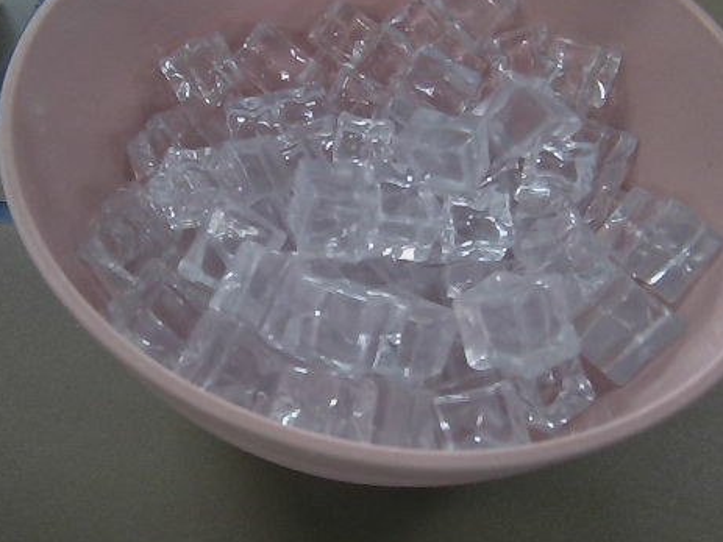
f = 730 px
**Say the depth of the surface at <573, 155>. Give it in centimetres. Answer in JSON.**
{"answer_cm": 23.5}

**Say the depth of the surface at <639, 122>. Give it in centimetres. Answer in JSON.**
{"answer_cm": 24.4}

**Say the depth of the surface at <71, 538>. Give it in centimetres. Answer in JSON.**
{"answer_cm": 20.8}

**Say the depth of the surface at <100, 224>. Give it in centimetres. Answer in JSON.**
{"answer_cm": 20.5}

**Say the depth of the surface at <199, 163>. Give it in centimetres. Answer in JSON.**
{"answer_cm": 21.5}

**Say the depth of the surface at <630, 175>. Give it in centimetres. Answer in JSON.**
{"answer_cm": 24.2}

